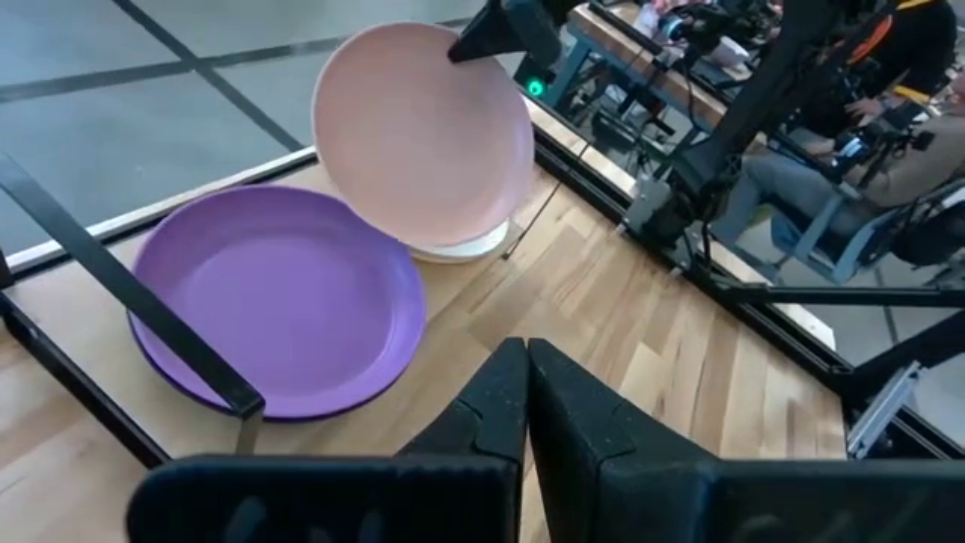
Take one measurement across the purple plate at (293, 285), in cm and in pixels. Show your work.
True size ≈ 19.5 cm
Opposite edges: (210, 196), (386, 386)
Size in the image = √((386 - 210)² + (386 - 196)²) = 259 px
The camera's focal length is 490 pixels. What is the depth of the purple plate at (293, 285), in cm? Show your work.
Depth = focal length × true size / size in the image = 490 × 19.5 / 259 = 36.9 cm
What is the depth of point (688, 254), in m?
0.754
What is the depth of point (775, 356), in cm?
72.8
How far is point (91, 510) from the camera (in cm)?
28.7
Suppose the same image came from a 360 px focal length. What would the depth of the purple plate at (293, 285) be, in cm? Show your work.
Depth = focal length × true size / size in the image = 360 × 19.5 / 259 = 27.1 cm
